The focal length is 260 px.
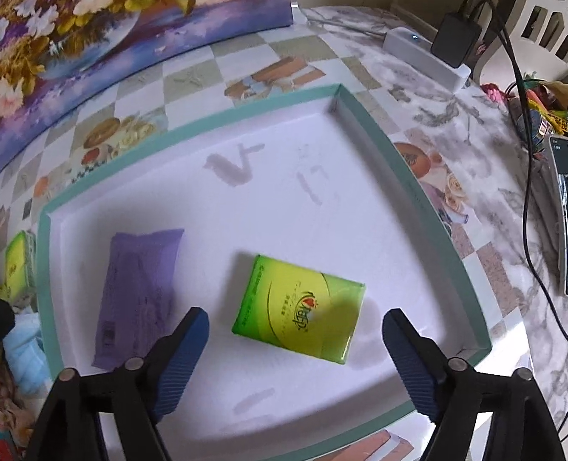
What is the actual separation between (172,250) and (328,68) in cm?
24.2

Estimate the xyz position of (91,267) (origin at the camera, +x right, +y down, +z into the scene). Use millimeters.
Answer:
(-160, 29, 171)

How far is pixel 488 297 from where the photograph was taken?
0.503 ft

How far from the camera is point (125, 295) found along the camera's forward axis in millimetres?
147

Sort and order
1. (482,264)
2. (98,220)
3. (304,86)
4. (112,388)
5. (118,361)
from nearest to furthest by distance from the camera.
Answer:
1. (112,388)
2. (118,361)
3. (482,264)
4. (98,220)
5. (304,86)

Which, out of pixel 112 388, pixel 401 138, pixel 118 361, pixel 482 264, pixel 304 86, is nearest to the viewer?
pixel 112 388

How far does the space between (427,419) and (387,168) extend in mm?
188

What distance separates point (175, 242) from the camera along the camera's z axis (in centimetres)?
16.5

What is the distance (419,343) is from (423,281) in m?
0.10

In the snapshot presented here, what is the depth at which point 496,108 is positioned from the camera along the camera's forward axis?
0.24m

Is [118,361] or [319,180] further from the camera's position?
[319,180]

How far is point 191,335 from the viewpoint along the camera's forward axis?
0.09 m

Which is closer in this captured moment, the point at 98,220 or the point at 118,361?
the point at 118,361

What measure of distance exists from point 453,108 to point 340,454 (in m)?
0.34

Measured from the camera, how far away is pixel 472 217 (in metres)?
0.18

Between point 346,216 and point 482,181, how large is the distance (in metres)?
0.15

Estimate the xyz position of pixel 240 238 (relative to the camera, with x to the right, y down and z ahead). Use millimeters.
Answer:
(-30, 6, 176)

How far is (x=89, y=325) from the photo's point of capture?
6.06 inches

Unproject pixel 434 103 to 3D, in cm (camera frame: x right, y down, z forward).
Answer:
(16.4, -14.2, 22.9)

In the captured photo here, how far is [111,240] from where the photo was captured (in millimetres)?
177

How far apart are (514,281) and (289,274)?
195mm

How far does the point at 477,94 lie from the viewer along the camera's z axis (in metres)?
0.24

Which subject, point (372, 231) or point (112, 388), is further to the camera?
point (372, 231)
